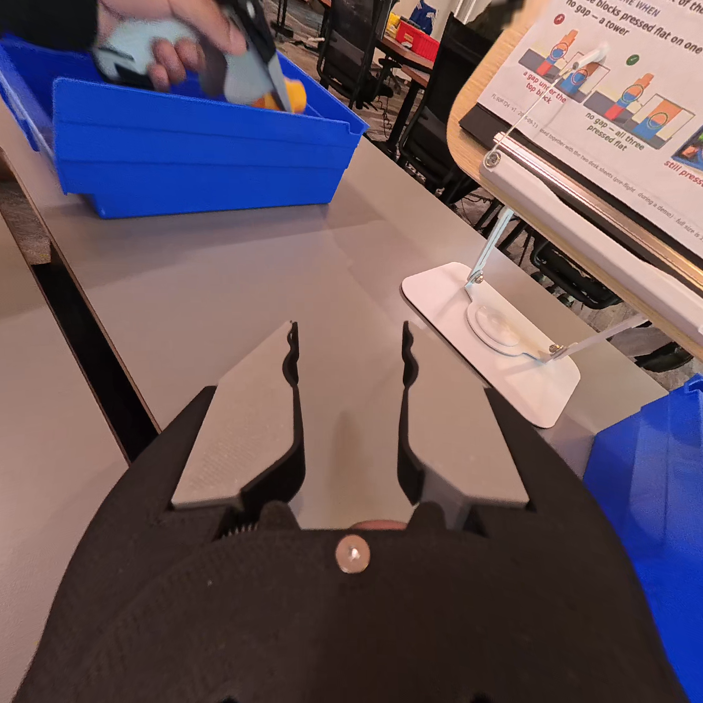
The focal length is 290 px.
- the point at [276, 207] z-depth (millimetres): 358
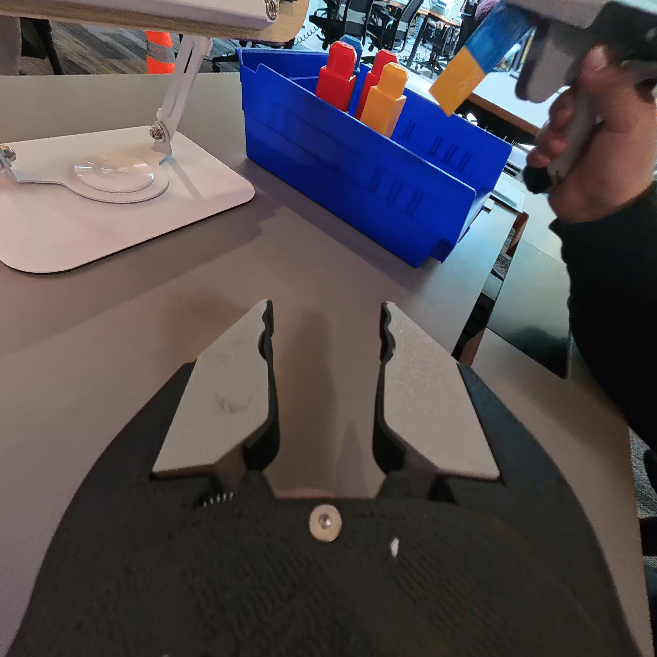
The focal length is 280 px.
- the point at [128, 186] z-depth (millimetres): 256
